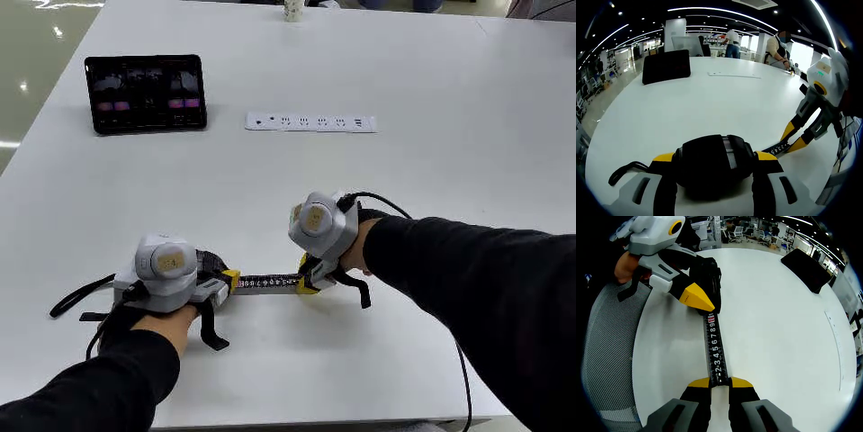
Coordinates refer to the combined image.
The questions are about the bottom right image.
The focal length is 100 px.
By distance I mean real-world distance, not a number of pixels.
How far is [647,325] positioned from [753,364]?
237 millimetres

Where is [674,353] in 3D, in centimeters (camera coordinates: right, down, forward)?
(-7.9, 4.0, 14.4)

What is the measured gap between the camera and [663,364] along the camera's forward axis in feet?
0.448

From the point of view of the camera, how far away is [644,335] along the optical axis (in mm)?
167

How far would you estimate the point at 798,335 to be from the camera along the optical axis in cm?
14.0

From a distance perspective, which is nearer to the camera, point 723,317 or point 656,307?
point 723,317

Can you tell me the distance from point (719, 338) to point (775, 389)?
121mm

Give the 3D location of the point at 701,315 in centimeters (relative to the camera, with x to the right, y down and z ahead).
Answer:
(-3.4, -2.6, 16.7)

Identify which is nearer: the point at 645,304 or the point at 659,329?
the point at 659,329

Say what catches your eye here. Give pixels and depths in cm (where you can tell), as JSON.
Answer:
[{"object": "grey mesh chair seat", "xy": [607, 351]}, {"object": "blade", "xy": [715, 351], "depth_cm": 11.9}]

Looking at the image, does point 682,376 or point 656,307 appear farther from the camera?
point 656,307

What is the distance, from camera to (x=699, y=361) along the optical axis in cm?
13.8

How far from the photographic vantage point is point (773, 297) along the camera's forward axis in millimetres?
179

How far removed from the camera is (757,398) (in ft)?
0.197

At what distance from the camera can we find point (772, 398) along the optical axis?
0.104 metres

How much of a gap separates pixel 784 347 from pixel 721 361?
111mm

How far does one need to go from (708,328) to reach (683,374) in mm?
83

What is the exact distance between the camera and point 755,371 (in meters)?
0.125
